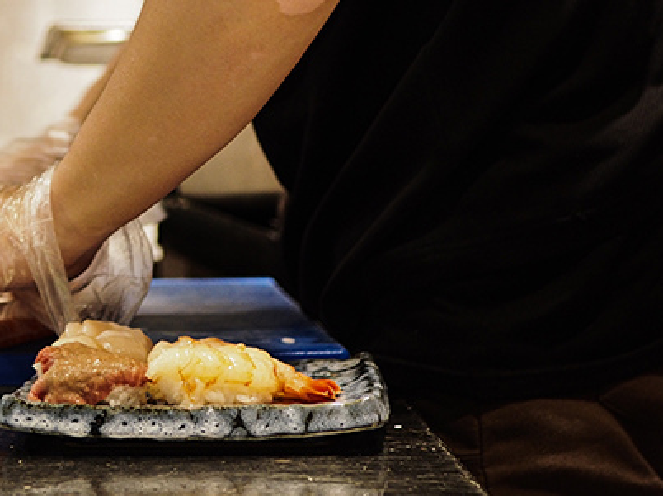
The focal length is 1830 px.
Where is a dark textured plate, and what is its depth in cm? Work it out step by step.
Pixel: (215, 419)
Opposite edges: (0, 425), (386, 402)
Span in the image = sqrt((386 - 0)**2 + (425 - 402)**2) = 387 px
True span ~ 18.7 cm
Distance = focal length * true span / span in the image = 1830 * 18.7 / 387 = 88.4 cm
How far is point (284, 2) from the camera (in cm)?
93.8
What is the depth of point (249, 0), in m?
0.937
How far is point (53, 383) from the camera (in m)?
0.913
